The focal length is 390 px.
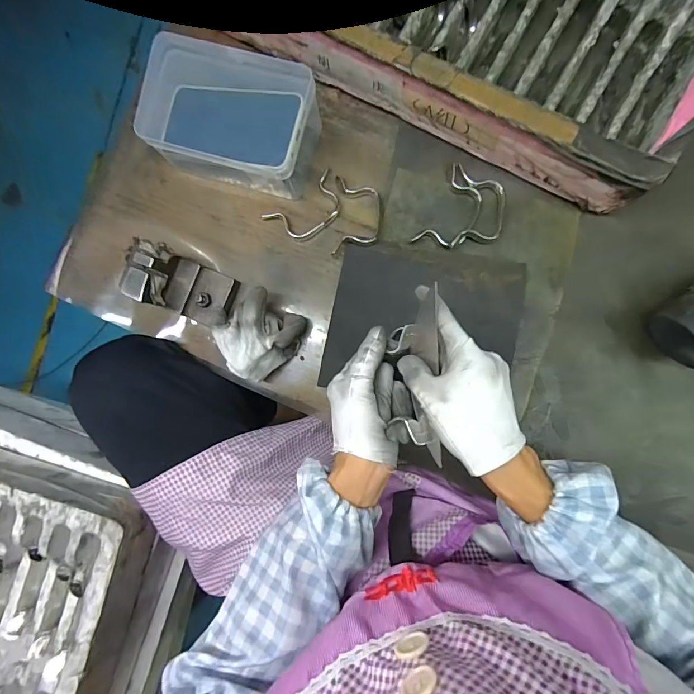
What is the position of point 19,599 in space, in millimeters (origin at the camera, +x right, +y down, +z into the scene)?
(-388, 299, 465)

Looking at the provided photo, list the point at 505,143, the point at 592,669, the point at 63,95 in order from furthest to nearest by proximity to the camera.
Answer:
the point at 63,95, the point at 505,143, the point at 592,669

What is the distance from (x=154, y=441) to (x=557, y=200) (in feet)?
1.719

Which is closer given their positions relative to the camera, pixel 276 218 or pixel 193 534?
pixel 193 534

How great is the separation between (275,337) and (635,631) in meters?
0.374

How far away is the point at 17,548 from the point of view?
1.489ft

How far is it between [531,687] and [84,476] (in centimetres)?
53.5

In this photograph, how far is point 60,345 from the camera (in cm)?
136.3

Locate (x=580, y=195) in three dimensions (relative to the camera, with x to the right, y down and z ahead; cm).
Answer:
(24.5, -15.9, 41.2)

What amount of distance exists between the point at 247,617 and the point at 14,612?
0.350m

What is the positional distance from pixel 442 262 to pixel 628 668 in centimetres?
35.3

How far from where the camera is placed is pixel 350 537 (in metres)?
0.317

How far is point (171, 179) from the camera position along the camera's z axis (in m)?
0.493

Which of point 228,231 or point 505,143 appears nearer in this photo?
point 505,143

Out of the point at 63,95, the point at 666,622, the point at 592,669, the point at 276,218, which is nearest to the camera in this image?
the point at 592,669

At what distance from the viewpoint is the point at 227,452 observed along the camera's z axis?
1.413ft

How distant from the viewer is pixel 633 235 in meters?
0.438

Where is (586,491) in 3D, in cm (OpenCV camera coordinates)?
(17.3, 10.5, 28.5)

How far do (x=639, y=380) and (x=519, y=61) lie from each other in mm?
375

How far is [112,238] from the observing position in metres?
0.482

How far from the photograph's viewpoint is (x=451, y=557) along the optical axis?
0.355m

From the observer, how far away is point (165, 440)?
0.450m

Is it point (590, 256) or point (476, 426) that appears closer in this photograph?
point (476, 426)
